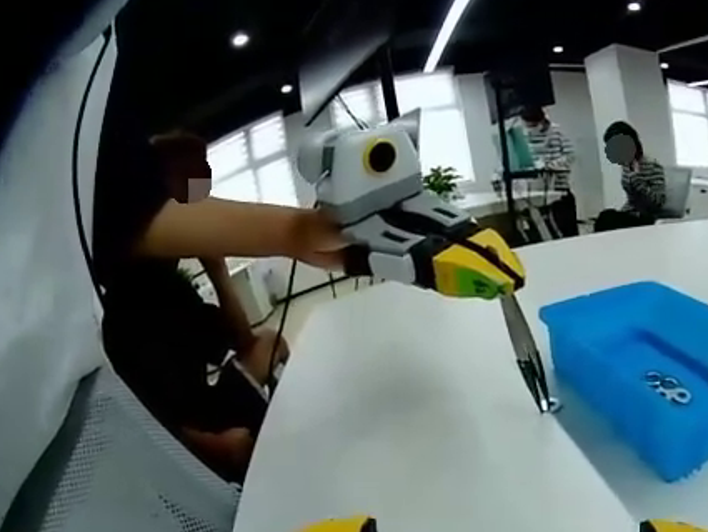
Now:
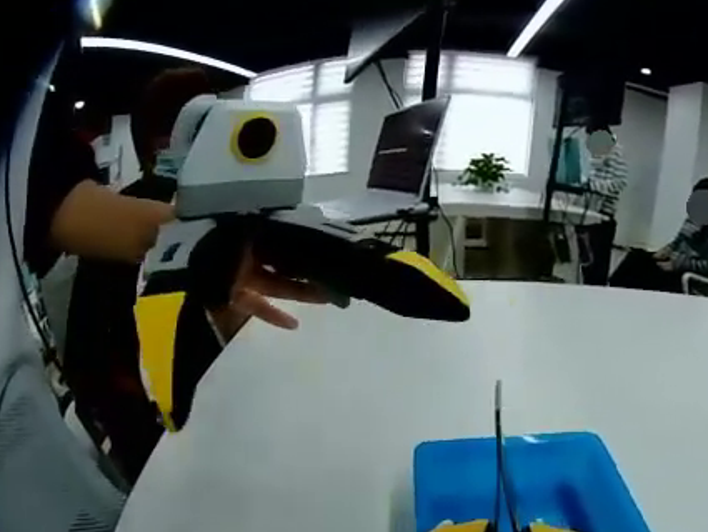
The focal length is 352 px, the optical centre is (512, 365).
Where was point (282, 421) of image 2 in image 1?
[391, 368]
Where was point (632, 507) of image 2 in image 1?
[702, 305]
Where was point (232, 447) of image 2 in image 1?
[351, 400]
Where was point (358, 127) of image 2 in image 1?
[303, 179]
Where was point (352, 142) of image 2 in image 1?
[301, 195]
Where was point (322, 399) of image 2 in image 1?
[419, 346]
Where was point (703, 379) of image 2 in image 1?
[704, 266]
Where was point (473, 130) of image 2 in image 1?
hidden
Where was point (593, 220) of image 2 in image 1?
[554, 198]
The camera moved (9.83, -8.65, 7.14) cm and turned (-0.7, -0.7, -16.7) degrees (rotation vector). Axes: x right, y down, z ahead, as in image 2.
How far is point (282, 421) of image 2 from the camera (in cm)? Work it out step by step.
In image 1: (391, 368)
Lens distortion: too large to triangulate
Depth by eye ≈ 27.1 cm
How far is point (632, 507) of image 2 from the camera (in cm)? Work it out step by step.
In image 1: (702, 305)
Lens distortion: too large to triangulate
Depth by eye ≈ 18.1 cm
